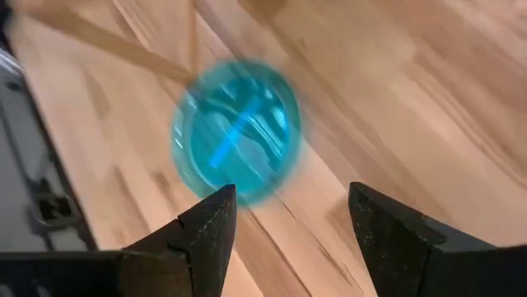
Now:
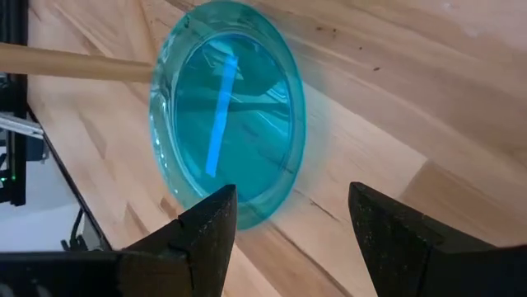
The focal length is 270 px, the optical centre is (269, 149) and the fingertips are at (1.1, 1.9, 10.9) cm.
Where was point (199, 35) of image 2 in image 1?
[239, 75]
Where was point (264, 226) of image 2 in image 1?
[247, 215]
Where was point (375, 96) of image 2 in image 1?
[334, 154]
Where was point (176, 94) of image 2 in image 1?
[204, 100]
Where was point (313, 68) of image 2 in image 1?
[307, 126]
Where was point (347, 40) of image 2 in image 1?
[328, 119]
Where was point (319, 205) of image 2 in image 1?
[288, 209]
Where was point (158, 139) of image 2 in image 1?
[182, 132]
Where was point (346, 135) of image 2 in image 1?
[314, 171]
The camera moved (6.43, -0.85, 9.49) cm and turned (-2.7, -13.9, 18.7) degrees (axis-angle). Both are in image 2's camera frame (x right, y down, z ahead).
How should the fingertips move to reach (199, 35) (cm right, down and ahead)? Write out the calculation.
In image 1: (239, 75)
Lens distortion: small
Corrected for the turn = (239, 75) rotated by (2.7, 13.9, -18.7) degrees = (279, 65)
Shift in x = 279 - 199 = 80 px
Pixels from centre = 279 - 269 = 10 px
Depth = (focal length * move right - pixels from centre * move ahead) / shift = (270 * 6.43 - 10 * 9.49) / 80 = (1736.1 - 94.9) / 80 = 1641.2 / 80 = 20.5 cm
Right of the camera = (x - centre x) * depth / focal length = (199 - 269) * 20.5 / 270 = -5.3 cm
Down from the camera = (y - centre y) * depth / focal length = (35 - 149) * 20.5 / 270 = -8.7 cm
From the fingertips = (right, down, depth) - fingertips = (-5.3, -8.7, 20.5) - (1.1, 1.9, 10.9) = (-6.4, -10.6, 9.6) cm
If I closed now, would that point be between the fingertips? no
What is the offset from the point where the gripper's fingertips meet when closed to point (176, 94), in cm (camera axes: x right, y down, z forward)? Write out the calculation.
In image 1: (204, 100)
Lens distortion: small
Corrected for the turn = (204, 100) rotated by (2.7, 13.9, -18.7) degrees = (255, 101)
Shift in x = 255 - 176 = 79 px
Pixels from centre = 255 - 269 = -14 px
Depth = (focal length * move right - pixels from centre * move ahead) / shift = (270 * 6.43 - (-14) * 9.49) / 79 = (1736.1 - (-132.86)) / 79 = 1868.96 / 79 = 23.7 cm
Right of the camera = (x - centre x) * depth / focal length = (176 - 269) * 23.7 / 270 = -8.2 cm
Down from the camera = (y - centre y) * depth / focal length = (94 - 149) * 23.7 / 270 = -4.8 cm
From the fingertips = (right, down, depth) - fingertips = (-8.2, -4.8, 23.7) - (1.1, 1.9, 10.9) = (-9.3, -6.7, 12.8) cm
If I closed now, would that point be between the fingertips? no
